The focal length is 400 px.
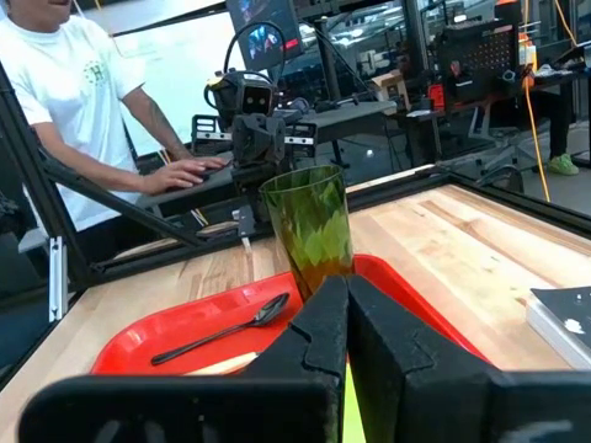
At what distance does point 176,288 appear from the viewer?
2.199ft

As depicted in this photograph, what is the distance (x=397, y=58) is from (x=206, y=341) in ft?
11.421

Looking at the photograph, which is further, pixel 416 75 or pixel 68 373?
pixel 416 75

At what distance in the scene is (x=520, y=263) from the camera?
457 millimetres

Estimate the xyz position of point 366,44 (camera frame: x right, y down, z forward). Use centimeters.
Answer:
(61.1, -152.2, 341.1)

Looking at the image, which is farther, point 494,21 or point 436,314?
point 494,21

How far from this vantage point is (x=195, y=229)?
907mm

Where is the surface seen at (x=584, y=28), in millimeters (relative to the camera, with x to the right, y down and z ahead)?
(2150, -1438, 2867)

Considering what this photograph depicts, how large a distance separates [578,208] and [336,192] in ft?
9.249

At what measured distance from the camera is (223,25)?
11.399ft

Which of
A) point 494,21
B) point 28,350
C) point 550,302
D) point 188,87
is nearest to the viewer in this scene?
point 550,302

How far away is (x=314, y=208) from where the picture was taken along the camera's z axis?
0.409m

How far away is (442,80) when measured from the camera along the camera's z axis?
247.0cm

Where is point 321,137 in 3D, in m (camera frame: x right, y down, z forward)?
(0.079, -0.249, 1.180)

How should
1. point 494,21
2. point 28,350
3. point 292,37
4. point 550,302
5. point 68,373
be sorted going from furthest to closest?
point 494,21, point 292,37, point 28,350, point 68,373, point 550,302

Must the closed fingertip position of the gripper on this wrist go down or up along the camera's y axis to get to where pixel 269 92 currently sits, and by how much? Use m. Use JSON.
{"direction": "up", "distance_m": 0.211}

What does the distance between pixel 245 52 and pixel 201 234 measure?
2.270ft

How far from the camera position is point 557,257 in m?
0.448

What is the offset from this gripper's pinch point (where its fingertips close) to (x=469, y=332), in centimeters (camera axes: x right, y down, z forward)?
(15.1, 8.7, 26.4)

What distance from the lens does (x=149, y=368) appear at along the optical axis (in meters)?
0.458

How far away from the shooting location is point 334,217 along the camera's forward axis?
419 mm

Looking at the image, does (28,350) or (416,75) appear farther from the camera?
(416,75)

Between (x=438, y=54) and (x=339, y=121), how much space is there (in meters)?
1.530

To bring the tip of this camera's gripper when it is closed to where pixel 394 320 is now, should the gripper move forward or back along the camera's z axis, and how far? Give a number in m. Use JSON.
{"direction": "back", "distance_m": 0.033}

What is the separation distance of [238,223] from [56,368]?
42.8 centimetres

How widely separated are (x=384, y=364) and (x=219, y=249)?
0.747 metres

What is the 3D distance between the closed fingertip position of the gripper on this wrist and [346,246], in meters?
0.332
